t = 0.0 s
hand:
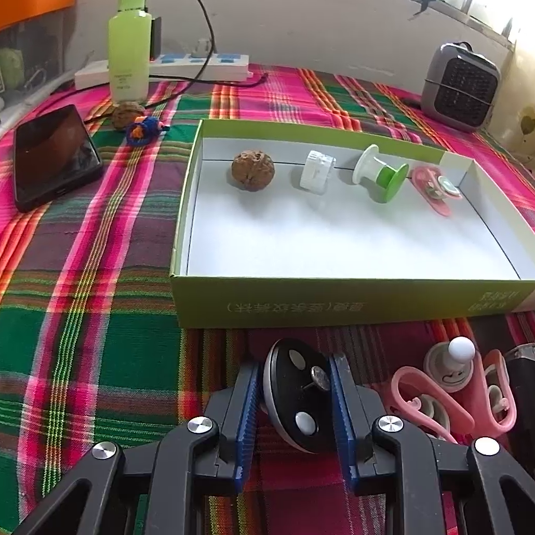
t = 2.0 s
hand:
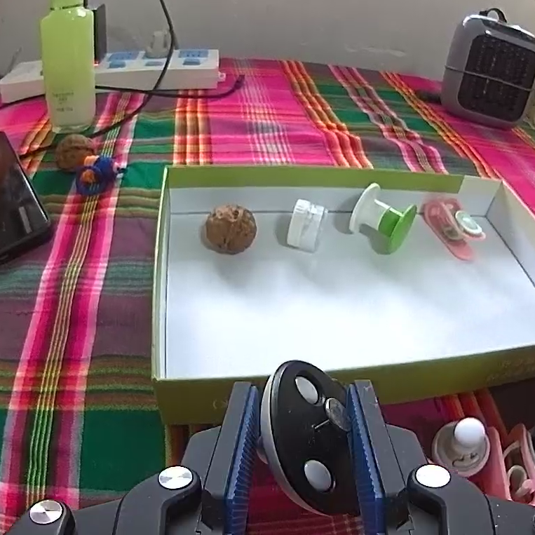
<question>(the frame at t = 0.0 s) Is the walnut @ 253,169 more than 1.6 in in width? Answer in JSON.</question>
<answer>{"result": false}</answer>
